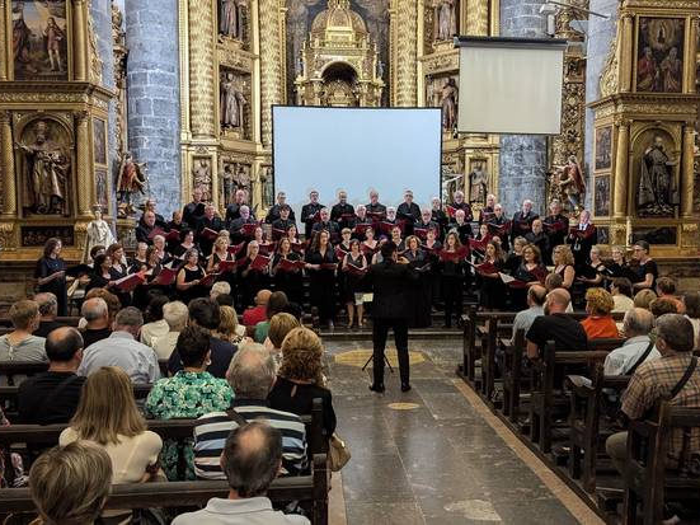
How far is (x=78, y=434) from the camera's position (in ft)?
10.2

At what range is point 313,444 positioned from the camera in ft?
11.6

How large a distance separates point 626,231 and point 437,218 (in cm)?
337

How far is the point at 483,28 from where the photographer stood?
21.2 metres

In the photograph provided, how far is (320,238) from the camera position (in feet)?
38.0

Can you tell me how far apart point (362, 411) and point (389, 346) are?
373 centimetres

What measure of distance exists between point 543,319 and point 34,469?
468 cm

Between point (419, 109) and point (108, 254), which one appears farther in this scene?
point (419, 109)

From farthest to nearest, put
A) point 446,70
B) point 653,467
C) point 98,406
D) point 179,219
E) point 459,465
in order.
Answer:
point 446,70 → point 179,219 → point 459,465 → point 653,467 → point 98,406

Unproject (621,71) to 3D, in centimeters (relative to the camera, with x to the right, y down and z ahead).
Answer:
(464, -325, 1220)

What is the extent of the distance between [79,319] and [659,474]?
17.4 feet

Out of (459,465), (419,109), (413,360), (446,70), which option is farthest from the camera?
(446,70)

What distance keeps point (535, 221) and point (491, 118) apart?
2185mm

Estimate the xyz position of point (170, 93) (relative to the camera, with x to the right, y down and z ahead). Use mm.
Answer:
(-4376, -4134, 17843)

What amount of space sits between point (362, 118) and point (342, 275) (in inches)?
301

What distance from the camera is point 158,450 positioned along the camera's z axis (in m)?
3.12

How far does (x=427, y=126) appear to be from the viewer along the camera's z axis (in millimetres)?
18760

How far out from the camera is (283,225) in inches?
513

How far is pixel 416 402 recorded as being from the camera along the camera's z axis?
24.5 ft

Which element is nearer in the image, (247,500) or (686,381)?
(247,500)

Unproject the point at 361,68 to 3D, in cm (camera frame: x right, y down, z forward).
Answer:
(38, -645, 2400)

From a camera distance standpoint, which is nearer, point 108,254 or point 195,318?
point 195,318

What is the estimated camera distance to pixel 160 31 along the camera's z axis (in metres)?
17.5
